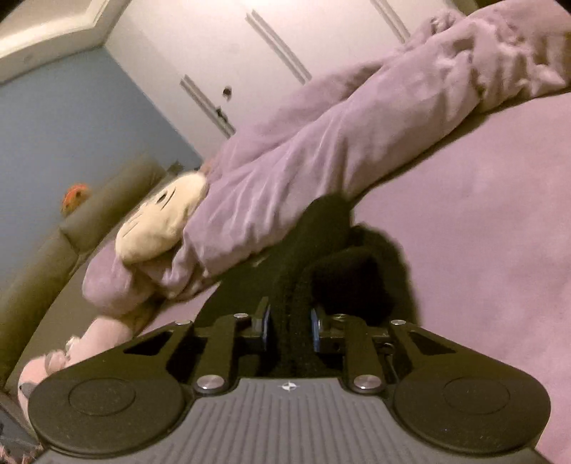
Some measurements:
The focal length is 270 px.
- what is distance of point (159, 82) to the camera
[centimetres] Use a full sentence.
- The estimated depth of point (159, 82) from the camera is 187.0 centimetres.
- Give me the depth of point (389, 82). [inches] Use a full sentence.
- The distance between the lens and point (389, 82) is 13.8 inches.
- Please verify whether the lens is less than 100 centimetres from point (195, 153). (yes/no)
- No.
